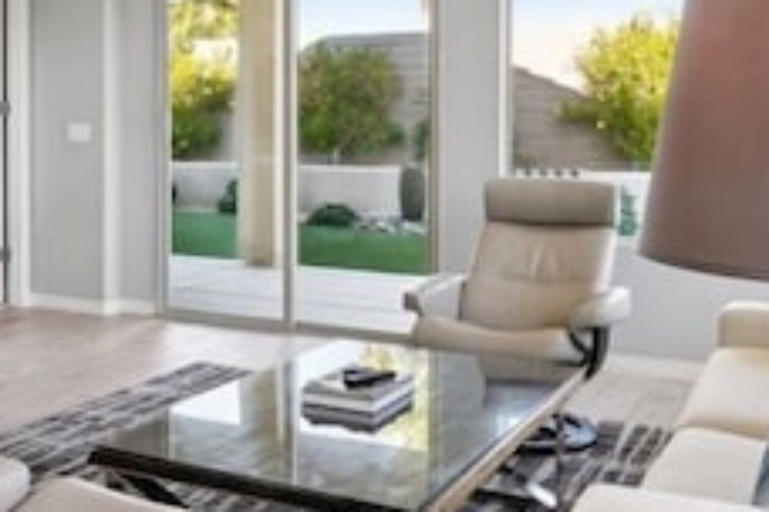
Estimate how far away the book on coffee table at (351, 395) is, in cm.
287.5
